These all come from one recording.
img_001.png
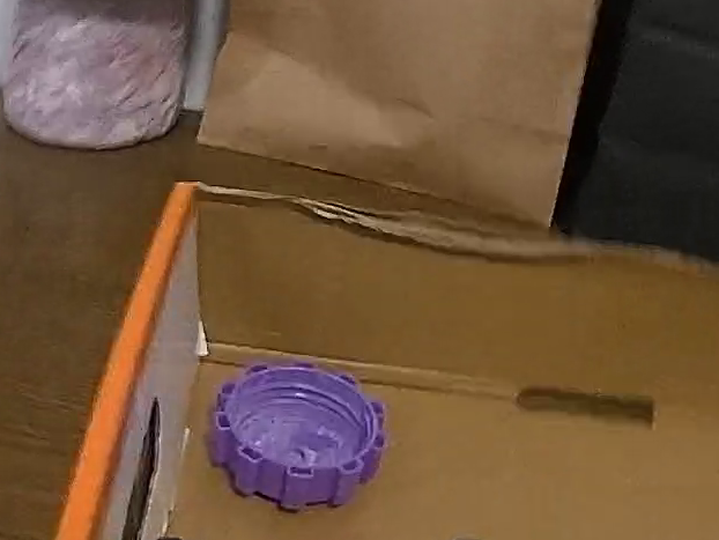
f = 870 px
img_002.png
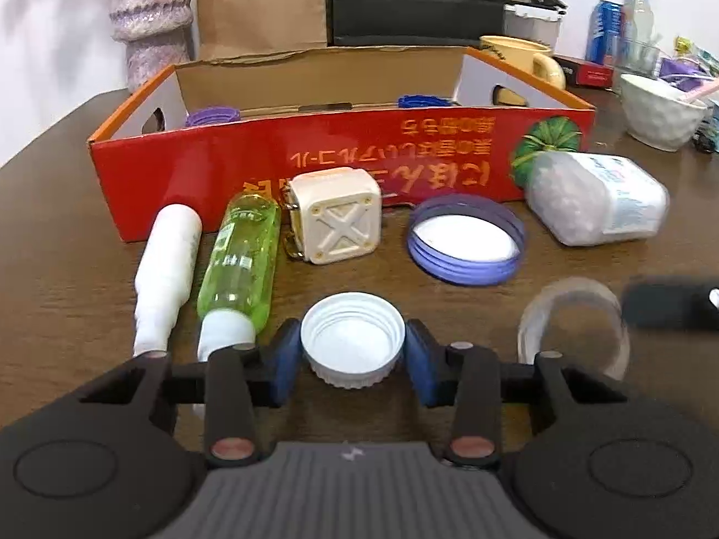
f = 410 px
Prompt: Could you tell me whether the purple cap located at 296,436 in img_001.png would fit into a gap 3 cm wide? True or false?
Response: false

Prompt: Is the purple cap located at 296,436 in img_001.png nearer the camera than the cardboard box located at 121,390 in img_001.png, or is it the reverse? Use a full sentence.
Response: From the camera's viewpoint, the closer of the purple cap located at 296,436 in img_001.png and the cardboard box located at 121,390 in img_001.png is the cardboard box.

